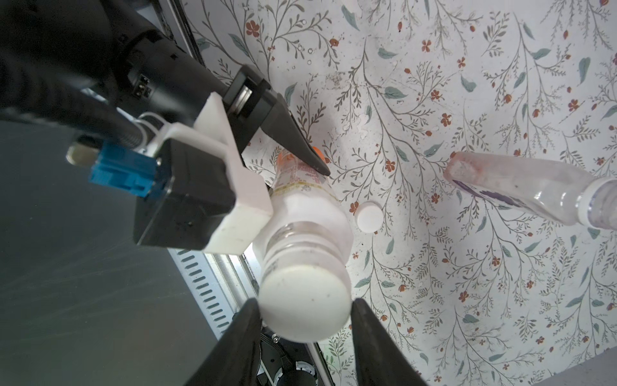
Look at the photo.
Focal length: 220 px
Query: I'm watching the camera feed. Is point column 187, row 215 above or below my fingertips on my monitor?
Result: above
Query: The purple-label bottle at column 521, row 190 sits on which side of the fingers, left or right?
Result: right
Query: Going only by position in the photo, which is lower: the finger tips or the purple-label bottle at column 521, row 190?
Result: the finger tips
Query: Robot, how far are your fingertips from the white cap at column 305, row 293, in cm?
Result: roughly 1.7 centimetres
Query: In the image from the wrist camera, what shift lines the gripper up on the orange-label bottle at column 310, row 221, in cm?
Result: 0.1 centimetres to the right; 2.6 centimetres up
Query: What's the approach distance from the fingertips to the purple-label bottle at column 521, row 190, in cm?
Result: roughly 12.6 centimetres
